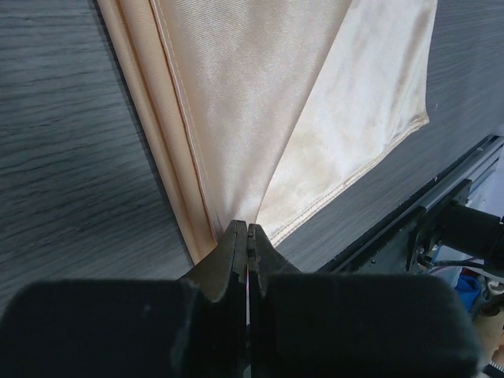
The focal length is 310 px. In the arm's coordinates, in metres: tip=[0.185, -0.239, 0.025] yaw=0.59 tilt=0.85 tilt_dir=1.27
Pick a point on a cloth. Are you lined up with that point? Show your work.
Cloth: at (270, 102)
Going straight down, the gripper lands at: (228, 218)
Offset right in the picture ≈ 0.030 m
Offset up in the picture ≈ 0.056 m
Picture right, in the arm's axes = (cos(yaw), sin(yaw)) = (cos(0.59), sin(0.59)) = (0.831, 0.556)
Picture up, in the arm's axes = (-sin(yaw), cos(yaw)) = (-0.556, 0.831)
Move = offset right × picture right + offset up × picture up = 0.030 × (0.831, 0.556) + 0.056 × (-0.556, 0.831) = (-0.006, 0.063) m
New position = tip + move = (0.185, -0.239) + (-0.006, 0.063) = (0.179, -0.176) m
Length of the move = √((-0.006)² + 0.063²) = 0.063 m
Lined up (within 0.02 m)? 0.063 ≥ 0.02, so no
